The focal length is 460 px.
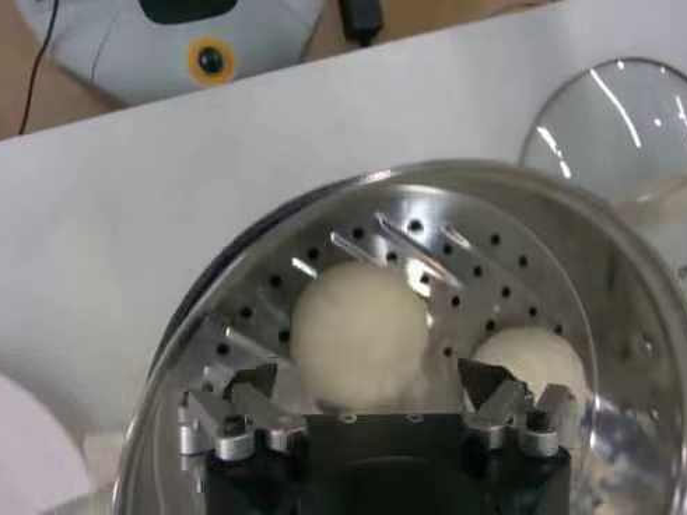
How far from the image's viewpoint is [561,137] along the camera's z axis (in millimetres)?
472

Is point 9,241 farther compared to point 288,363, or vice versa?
point 9,241

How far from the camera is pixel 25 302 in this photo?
0.354 metres

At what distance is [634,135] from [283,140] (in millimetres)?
381

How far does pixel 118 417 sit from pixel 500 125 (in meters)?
0.435

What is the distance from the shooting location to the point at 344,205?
0.258 metres

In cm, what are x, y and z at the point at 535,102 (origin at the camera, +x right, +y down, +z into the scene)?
(19.3, -15.6, 46.3)

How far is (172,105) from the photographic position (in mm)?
375

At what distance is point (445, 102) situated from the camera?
0.437 meters

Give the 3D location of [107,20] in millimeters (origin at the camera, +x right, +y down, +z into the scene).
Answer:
(-413, -413, 809)

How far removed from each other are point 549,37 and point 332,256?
368 millimetres

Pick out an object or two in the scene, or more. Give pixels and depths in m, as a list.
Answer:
- bun (360,333): 0.242 m

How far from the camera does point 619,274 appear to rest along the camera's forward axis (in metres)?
0.264

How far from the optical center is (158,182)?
375 mm

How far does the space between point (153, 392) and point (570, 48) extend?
0.499 m

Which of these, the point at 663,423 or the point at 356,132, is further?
the point at 356,132

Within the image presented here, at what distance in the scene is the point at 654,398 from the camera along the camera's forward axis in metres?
0.270

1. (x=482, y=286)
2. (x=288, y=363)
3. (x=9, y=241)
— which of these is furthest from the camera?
(x=9, y=241)
